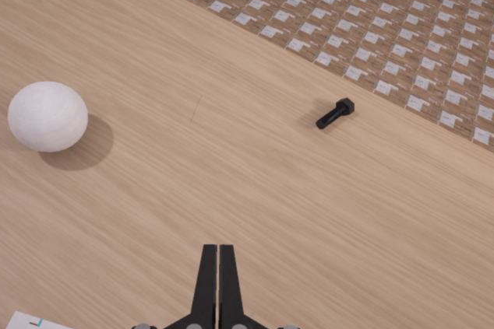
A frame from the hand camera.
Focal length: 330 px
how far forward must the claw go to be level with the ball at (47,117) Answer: About 14 cm.
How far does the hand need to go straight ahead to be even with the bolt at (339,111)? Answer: About 24 cm.
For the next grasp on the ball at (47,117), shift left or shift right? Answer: Confirmed: left.
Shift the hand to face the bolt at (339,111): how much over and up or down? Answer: Approximately 14 cm right and 4 cm up.
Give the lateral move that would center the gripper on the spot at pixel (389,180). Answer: From here, 18 cm right.
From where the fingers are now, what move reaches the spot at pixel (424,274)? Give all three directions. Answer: 19 cm right, 10 cm down and 14 cm forward, relative to the hand.
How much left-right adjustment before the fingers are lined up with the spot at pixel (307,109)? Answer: Something like 10 cm right.
